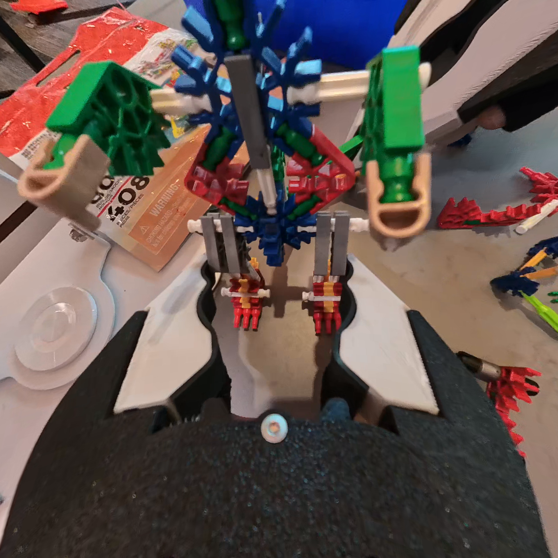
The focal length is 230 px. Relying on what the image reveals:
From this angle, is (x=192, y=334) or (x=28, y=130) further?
(x=28, y=130)

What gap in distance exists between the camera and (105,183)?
0.214m

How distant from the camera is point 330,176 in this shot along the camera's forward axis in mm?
80

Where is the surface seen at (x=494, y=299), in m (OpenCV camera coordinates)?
(0.138, 0.013, 0.149)

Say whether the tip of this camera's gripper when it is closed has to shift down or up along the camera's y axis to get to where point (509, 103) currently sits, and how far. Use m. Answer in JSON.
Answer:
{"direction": "up", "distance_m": 0.068}

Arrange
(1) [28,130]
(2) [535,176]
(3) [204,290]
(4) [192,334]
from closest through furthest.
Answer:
(4) [192,334]
(3) [204,290]
(2) [535,176]
(1) [28,130]

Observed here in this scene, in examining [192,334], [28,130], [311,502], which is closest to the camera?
[311,502]

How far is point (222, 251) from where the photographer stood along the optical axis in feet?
0.362

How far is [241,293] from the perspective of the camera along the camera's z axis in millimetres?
147

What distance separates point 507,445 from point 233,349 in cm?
13.7

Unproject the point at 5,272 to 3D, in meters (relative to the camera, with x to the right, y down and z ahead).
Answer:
(-0.243, -0.006, 0.208)

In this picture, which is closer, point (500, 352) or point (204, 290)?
point (204, 290)

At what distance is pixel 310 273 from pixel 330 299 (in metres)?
0.042

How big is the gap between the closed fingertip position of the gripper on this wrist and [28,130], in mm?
341

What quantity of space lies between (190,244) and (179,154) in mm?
84

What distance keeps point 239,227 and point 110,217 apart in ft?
0.524

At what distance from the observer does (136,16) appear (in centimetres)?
32.0

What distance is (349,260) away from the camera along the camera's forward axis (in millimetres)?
119

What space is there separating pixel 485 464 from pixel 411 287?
12.4cm

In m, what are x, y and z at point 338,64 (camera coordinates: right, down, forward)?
(0.060, -0.217, 0.236)

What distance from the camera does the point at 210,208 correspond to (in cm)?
19.5

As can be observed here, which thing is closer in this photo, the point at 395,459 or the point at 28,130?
the point at 395,459

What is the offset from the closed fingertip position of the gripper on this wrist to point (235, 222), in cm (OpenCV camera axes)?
(-1.9, -0.9, -5.1)

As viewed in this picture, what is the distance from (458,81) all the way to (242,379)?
19.6 centimetres

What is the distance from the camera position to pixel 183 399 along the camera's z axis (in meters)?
0.062

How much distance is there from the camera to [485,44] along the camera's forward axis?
10.1 cm

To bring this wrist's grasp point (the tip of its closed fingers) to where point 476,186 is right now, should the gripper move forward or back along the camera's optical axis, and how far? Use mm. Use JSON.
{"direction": "forward", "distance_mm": 24}
